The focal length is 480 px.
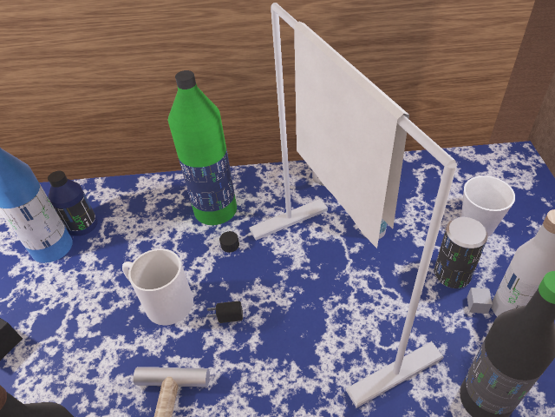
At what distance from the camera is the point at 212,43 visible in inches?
42.97

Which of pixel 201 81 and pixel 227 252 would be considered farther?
pixel 201 81

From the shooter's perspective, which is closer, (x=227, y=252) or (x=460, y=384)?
(x=460, y=384)

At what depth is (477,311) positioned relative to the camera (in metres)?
0.796

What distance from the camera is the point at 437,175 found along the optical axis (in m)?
1.031

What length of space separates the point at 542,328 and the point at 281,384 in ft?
1.271

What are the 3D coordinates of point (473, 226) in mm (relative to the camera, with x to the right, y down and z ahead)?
(319, 29, 772)

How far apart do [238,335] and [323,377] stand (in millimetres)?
155

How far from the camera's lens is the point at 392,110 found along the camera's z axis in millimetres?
469

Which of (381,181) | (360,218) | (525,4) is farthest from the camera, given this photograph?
(525,4)

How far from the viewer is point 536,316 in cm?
51.4

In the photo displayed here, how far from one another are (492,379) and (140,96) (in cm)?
96.6

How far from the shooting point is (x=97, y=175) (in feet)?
4.440

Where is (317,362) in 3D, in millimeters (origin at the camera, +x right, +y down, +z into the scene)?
(64, 243, 762)

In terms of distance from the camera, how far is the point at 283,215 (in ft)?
3.165

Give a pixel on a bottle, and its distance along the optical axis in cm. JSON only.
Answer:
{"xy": [71, 204], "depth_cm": 92.0}

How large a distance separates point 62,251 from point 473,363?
0.745 m

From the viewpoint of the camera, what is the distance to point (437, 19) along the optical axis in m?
1.075
